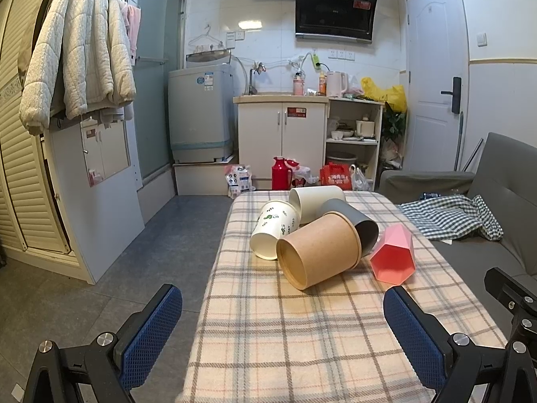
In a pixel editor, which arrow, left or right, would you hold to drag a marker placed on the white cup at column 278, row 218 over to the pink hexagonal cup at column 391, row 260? right
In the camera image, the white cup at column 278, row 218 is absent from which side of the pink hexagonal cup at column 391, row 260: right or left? right
